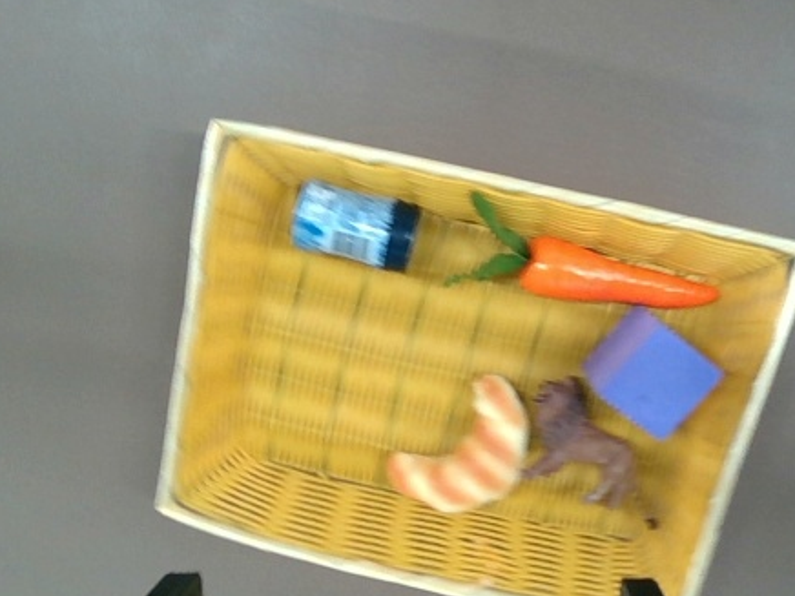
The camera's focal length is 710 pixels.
Prompt: Holding which one near the lens would still let the robot see more of the scene, the purple block at (646, 369) or the yellow basket at (321, 365)?
A: the yellow basket
B: the purple block
Response: B

Prompt: Which would use up more space in a suitcase: the yellow basket at (321, 365) or the purple block at (646, 369)?
A: the purple block
B: the yellow basket
Response: B

